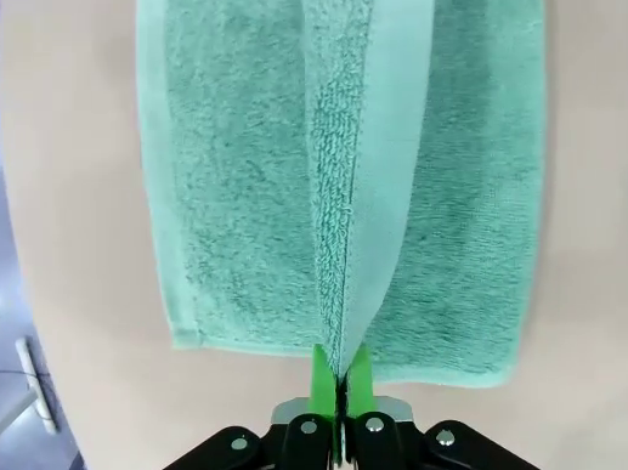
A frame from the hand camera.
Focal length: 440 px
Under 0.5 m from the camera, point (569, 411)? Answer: Yes
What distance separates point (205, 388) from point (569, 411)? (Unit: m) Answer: 0.213 m
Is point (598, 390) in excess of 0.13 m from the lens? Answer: Yes
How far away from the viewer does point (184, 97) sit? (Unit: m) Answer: 0.195 m
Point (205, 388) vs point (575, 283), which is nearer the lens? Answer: Point (575, 283)
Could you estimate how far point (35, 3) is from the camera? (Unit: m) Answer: 0.195 m
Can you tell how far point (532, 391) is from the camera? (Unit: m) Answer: 0.207 m
